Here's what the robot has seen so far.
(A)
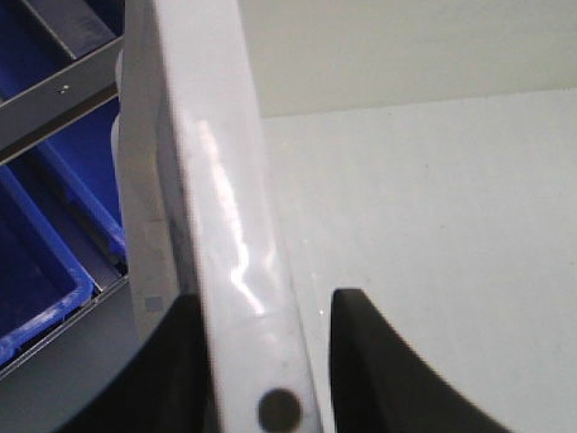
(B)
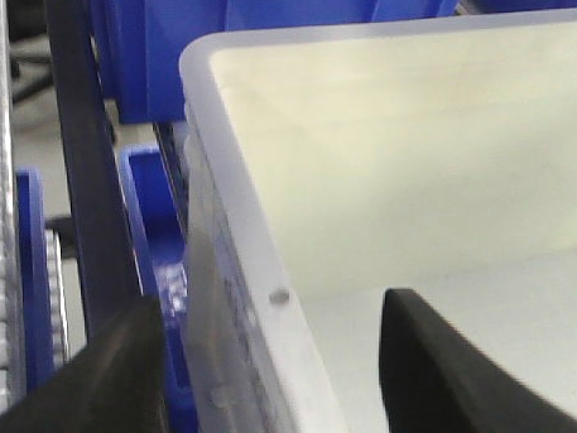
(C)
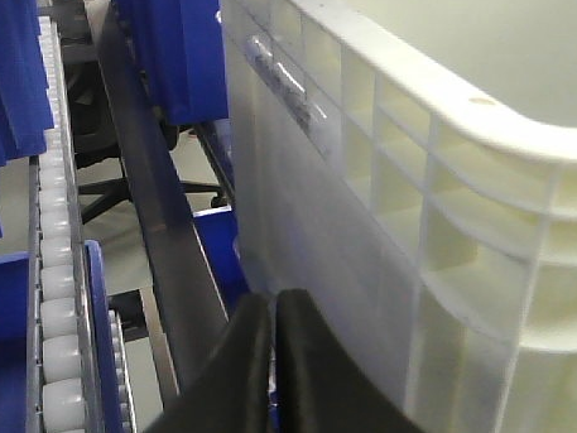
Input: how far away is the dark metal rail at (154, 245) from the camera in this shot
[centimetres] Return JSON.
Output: {"answer_cm": 43.0}
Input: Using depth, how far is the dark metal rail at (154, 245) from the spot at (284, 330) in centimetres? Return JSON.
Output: {"answer_cm": 34.0}
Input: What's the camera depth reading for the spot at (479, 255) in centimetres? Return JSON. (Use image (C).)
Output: {"answer_cm": 16.1}
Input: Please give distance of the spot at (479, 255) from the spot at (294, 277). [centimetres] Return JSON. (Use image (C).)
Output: {"answer_cm": 16.8}
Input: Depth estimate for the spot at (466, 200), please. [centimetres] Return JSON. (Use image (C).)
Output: {"answer_cm": 14.9}
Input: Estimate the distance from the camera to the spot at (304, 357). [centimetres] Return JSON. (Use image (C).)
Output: {"answer_cm": 9.3}
